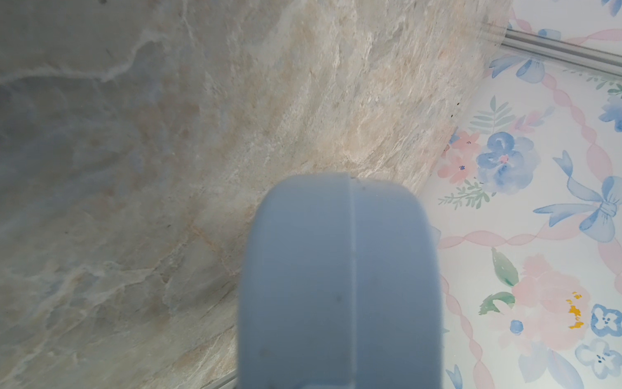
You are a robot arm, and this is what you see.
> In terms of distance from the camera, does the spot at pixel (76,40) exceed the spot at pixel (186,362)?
no
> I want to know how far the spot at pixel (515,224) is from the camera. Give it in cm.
about 64.8 cm
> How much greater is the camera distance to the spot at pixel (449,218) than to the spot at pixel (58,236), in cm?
about 60.2 cm
